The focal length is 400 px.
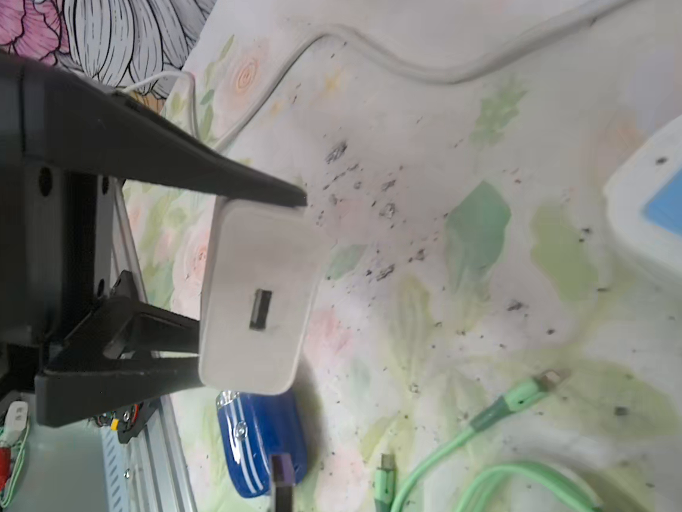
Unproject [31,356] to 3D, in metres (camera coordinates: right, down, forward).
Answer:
(-0.103, 0.031, 0.118)

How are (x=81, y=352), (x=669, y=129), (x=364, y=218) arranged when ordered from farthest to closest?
1. (x=364, y=218)
2. (x=669, y=129)
3. (x=81, y=352)

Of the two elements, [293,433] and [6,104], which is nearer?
[6,104]

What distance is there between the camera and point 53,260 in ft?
0.374

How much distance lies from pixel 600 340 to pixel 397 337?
0.087 m

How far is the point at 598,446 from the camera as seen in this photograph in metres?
0.156

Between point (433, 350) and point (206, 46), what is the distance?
0.480 m

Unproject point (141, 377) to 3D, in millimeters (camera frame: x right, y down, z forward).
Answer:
(-66, 37, 121)

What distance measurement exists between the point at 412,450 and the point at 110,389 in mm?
143

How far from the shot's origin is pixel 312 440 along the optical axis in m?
0.231

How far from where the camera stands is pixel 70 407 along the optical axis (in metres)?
0.109

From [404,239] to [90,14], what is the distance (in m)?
0.523

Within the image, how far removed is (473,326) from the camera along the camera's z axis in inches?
7.82

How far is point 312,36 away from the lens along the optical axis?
1.181 ft

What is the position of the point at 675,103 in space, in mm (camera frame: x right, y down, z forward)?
(126, -52, 184)

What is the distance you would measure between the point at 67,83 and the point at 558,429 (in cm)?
19.6

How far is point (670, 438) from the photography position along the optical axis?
0.481ft

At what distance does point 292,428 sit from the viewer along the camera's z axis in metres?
0.221

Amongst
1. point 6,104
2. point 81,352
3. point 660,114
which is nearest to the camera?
point 6,104

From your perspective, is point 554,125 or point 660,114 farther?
point 554,125

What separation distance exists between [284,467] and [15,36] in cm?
62.8

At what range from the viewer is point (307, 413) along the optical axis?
23.9 cm

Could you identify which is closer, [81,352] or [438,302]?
[81,352]
